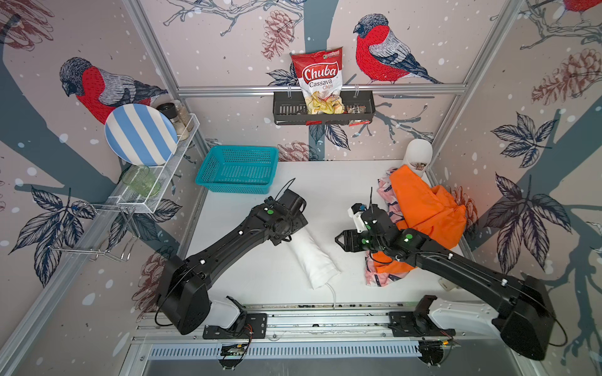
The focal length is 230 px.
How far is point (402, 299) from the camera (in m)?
0.806
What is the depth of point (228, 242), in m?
0.490
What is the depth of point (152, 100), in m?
0.849
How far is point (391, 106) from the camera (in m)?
1.058
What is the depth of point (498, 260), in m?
0.828
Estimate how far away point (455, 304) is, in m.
0.590
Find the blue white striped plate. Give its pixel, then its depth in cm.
(143, 135), 74.5 cm
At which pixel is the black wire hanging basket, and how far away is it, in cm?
(290, 107), 95.9 cm
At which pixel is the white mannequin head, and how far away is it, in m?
(419, 153), 1.123 m
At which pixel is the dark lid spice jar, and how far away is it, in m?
(168, 108), 0.805 m
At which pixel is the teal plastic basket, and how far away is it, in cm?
(247, 169), 121.4 cm
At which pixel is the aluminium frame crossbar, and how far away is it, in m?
(180, 89), 0.940 m
